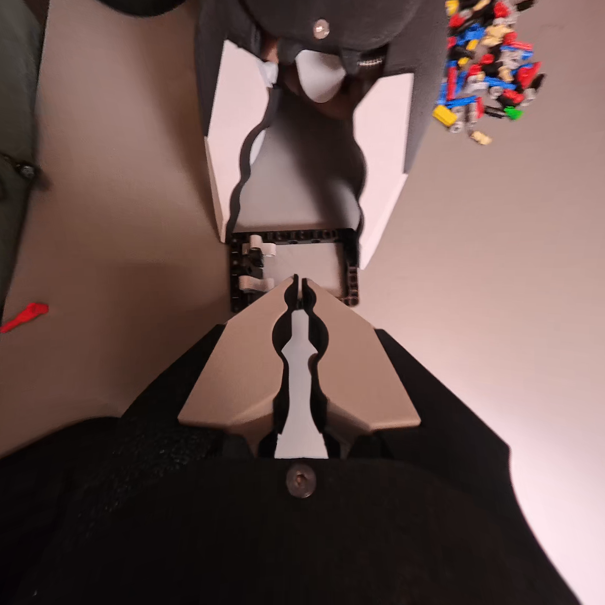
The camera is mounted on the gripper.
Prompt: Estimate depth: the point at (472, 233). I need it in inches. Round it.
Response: About 7 in.

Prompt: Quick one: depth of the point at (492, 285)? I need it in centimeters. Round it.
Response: 18 cm or so.

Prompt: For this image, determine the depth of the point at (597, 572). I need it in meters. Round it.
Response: Approximately 0.17 m.

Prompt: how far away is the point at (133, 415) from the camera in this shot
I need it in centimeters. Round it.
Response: It's 6 cm away.

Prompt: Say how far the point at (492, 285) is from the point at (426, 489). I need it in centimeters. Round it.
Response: Straight line: 18 cm.

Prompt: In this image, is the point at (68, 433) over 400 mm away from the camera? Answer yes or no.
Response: no

